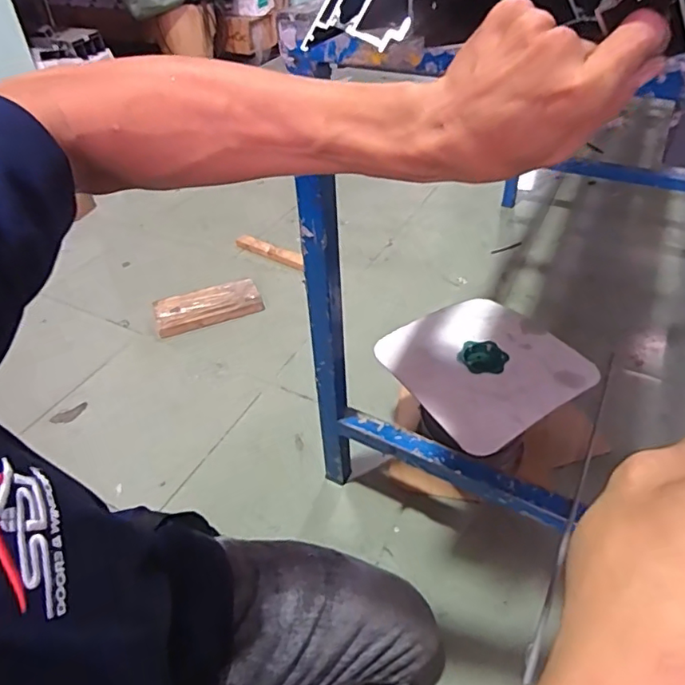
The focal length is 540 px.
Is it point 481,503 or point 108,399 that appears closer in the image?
point 481,503

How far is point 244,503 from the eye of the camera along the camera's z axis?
105.0cm

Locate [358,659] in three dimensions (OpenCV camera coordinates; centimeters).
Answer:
(2.0, 38.3, 68.5)

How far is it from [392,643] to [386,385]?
0.599 metres

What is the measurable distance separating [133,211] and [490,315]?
1.396 meters

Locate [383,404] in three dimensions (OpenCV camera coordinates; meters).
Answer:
(0.092, 0.136, 1.224)

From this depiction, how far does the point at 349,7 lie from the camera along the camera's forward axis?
1.272ft

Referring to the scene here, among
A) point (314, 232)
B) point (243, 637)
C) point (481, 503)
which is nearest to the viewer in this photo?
point (243, 637)

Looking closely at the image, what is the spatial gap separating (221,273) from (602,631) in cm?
159.3

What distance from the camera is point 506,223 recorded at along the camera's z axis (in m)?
1.820

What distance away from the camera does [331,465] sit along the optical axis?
1025 millimetres

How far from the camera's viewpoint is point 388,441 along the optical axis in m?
0.908

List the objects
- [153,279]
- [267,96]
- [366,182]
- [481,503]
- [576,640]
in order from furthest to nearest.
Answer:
1. [366,182]
2. [153,279]
3. [481,503]
4. [267,96]
5. [576,640]

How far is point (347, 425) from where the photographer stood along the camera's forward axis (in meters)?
0.933

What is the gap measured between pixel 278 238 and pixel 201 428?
88.1cm

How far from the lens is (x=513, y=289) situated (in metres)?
1.510

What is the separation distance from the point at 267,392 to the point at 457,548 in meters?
0.535

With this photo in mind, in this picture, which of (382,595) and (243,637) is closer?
(243,637)

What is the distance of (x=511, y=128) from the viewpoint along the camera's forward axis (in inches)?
10.98

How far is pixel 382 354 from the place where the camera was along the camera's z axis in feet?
3.370

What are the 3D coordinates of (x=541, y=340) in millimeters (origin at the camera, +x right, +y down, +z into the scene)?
(375, -6, 1027)

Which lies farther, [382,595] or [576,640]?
[382,595]

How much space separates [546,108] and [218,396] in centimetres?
109.7
